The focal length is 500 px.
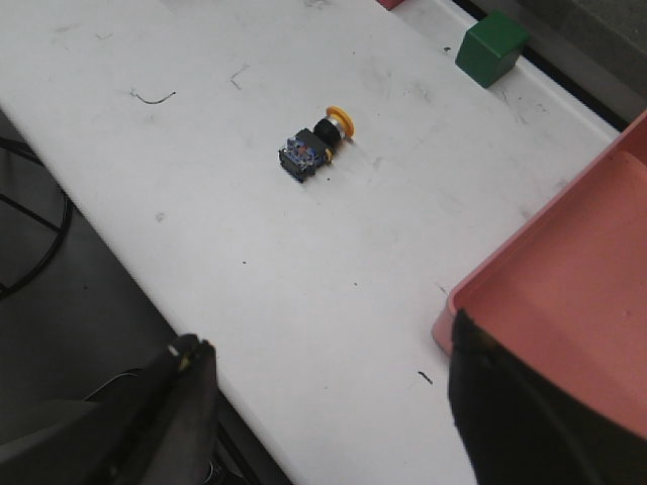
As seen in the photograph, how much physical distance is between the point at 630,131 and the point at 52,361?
118.7cm

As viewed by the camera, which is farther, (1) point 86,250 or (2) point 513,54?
(1) point 86,250

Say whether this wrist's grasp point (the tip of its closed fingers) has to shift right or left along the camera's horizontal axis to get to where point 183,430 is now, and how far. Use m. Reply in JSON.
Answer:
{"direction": "left", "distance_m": 0.029}

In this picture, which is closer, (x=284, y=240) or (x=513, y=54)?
(x=284, y=240)

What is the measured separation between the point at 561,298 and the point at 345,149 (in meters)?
0.254

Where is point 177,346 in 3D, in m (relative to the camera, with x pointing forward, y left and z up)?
(0.103, 0.029, -0.024)

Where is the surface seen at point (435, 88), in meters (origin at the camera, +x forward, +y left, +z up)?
(0.557, -0.128, 0.159)

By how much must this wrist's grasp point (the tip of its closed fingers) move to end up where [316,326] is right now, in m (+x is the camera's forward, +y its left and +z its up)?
(0.335, 0.006, -0.055)

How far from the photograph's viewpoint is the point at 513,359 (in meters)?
0.093

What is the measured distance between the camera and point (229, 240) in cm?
48.0

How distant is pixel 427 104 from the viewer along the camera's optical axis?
21.61 inches

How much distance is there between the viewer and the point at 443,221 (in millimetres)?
496

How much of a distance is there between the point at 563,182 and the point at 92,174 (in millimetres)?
477

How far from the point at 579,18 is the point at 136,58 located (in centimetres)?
46.1

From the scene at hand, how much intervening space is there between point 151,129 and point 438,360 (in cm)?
36.7

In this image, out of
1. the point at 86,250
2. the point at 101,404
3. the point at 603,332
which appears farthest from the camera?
the point at 86,250

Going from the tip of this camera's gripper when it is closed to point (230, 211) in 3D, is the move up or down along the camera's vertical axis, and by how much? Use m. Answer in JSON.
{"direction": "up", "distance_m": 0.051}

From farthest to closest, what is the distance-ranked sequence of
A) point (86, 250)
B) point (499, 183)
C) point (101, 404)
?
point (86, 250), point (499, 183), point (101, 404)

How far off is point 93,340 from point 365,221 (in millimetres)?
913

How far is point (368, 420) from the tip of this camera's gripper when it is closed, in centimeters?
33.5

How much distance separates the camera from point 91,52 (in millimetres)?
557

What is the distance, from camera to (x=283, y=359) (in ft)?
1.441

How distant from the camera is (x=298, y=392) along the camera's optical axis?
0.429 meters

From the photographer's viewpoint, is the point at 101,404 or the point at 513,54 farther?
the point at 513,54

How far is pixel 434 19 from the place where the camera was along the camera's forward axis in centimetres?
59.3

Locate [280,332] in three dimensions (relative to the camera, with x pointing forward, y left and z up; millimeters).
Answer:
(448, 36, -92)

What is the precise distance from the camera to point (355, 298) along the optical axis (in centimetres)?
46.4
